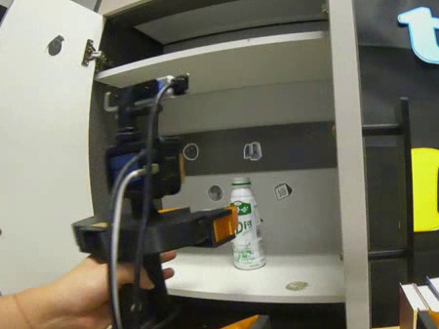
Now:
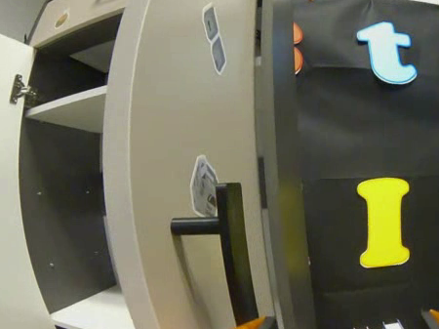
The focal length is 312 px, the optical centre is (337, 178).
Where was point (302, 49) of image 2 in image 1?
hidden
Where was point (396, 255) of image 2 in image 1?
[433, 221]
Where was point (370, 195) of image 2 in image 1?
[410, 164]
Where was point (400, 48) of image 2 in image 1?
[437, 31]
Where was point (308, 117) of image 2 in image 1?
hidden
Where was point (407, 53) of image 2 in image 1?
out of view
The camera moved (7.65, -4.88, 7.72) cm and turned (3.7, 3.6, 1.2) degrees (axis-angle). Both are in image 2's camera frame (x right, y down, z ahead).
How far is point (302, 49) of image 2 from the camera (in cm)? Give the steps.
Same point in image 1: hidden, so can't triangulate
Depth: about 91.1 cm
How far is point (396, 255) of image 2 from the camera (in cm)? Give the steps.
Same point in image 1: (433, 221)
Lens distortion: too large to triangulate
Depth: about 94.9 cm
